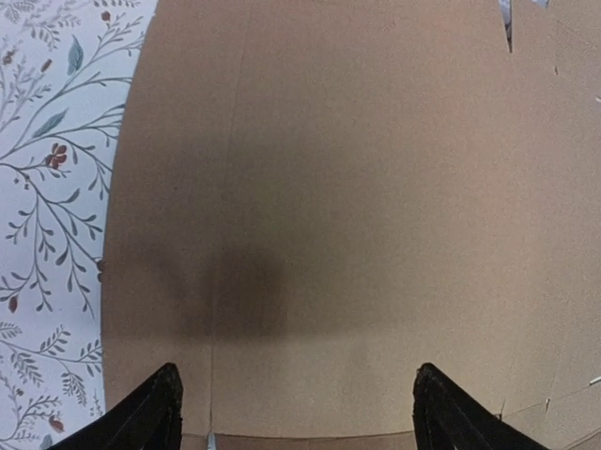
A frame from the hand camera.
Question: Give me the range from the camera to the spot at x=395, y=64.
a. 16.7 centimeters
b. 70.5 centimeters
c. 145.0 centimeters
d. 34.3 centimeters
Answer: a

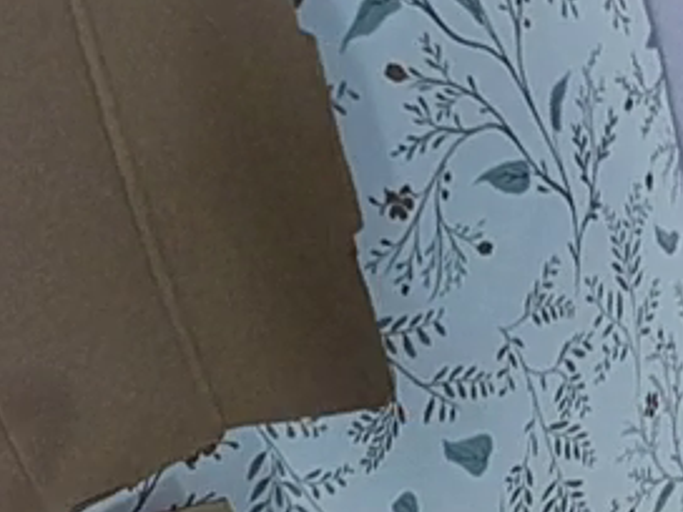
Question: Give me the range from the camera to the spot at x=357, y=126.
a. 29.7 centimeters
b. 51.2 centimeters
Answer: a

